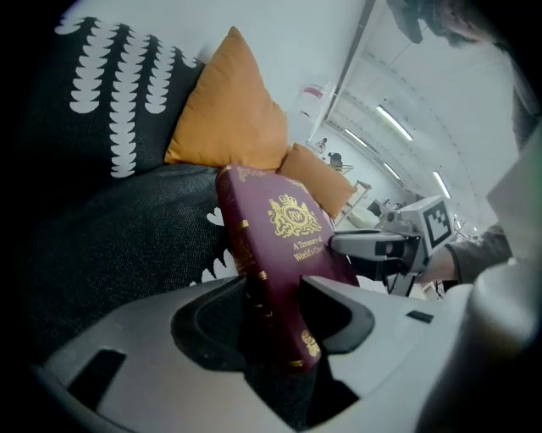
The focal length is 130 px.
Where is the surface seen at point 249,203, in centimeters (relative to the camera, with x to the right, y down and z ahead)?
(-2.4, -1.3, 13.3)

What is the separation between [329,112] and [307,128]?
4.628 m

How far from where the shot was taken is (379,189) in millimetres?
4633

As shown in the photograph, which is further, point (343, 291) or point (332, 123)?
point (332, 123)

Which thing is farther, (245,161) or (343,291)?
(245,161)

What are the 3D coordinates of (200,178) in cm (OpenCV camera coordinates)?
(-16.8, -8.9, 27.0)

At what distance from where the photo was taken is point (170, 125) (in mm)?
194

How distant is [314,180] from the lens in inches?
21.99

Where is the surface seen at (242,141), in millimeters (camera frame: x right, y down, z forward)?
(-85, -215, 334)

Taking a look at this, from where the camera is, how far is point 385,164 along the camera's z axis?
4.230 metres

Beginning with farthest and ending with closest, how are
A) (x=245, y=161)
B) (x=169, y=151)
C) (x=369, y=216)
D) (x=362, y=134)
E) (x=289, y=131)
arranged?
(x=362, y=134)
(x=369, y=216)
(x=289, y=131)
(x=245, y=161)
(x=169, y=151)

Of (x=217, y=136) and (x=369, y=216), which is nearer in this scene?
(x=217, y=136)

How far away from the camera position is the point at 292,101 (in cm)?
92.0

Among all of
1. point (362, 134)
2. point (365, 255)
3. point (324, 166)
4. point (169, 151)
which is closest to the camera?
point (365, 255)

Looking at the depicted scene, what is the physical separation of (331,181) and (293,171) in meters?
0.184

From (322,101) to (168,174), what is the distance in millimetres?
1323

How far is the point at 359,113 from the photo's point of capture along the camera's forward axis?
286.2 centimetres

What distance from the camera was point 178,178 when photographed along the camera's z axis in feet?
0.758

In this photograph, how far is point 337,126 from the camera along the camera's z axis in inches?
174.16

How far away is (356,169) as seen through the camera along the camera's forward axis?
185.91 inches

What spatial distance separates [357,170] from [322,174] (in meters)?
5.662

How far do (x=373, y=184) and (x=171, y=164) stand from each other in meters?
6.564

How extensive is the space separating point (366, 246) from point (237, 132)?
1.241ft
